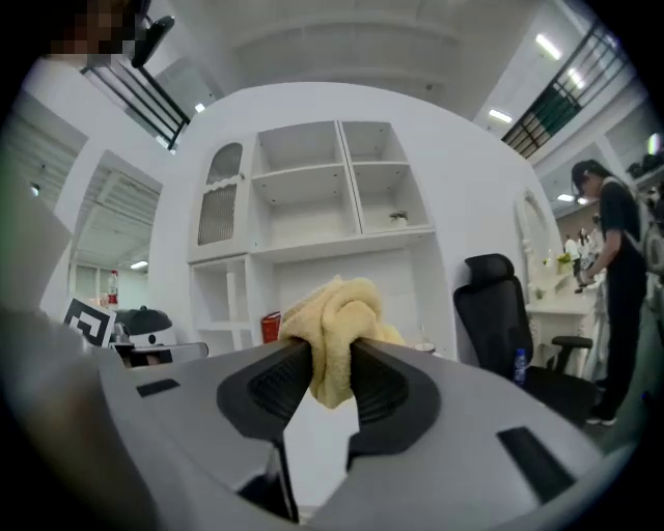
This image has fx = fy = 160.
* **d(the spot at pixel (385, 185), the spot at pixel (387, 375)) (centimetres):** 84.3
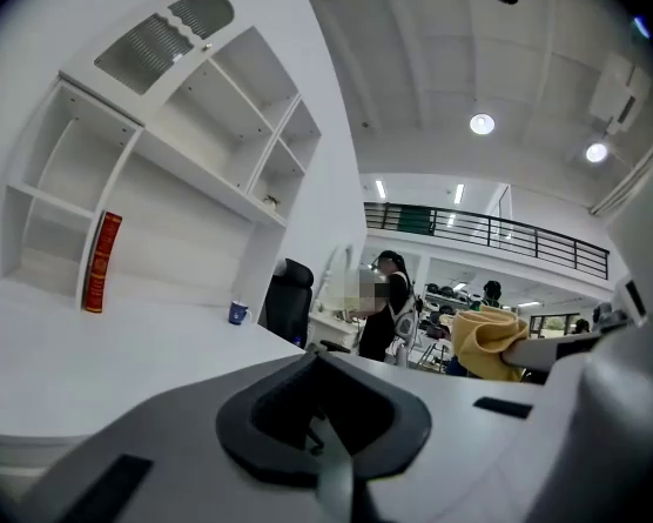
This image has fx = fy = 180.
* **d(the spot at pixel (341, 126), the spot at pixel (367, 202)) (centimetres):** 358.4
